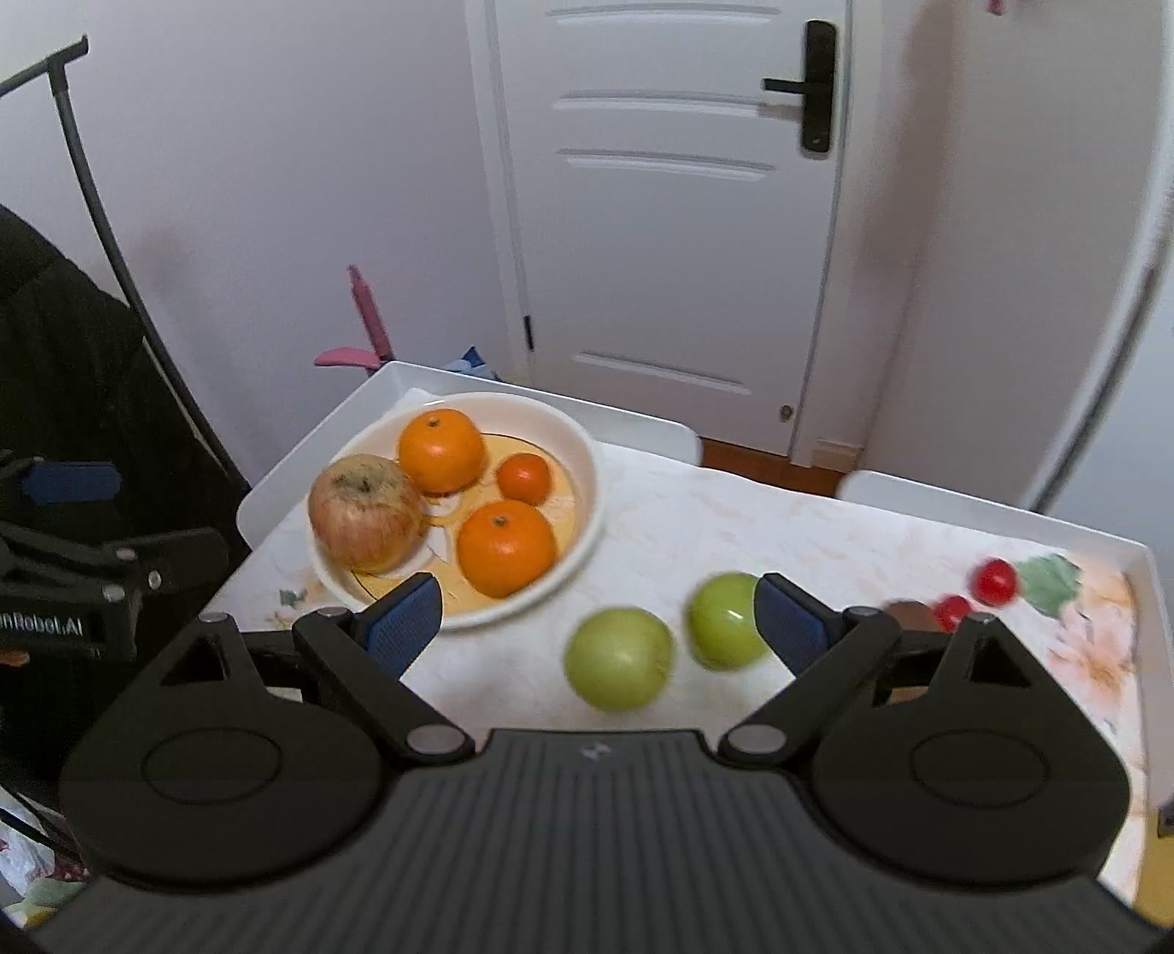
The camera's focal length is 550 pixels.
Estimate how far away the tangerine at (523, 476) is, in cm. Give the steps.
Physical size ≈ 3.7 cm
Edge pixels: (496, 469), (551, 484)
Size in the image = √((551 − 496)² + (484 − 469)²) = 57 px
Depth = focal length × physical size / size in the image = 550 × 3.7 / 57 = 35.7 cm
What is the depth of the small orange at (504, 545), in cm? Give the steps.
Physical size ≈ 5.7 cm
Edge pixels: (462, 572), (546, 519)
Size in the image = √((546 − 462)² + (572 − 519)²) = 99 px
Depth = focal length × physical size / size in the image = 550 × 5.7 / 99 = 31.7 cm
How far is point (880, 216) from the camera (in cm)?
93.6
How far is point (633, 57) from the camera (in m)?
0.919
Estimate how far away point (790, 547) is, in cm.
33.7
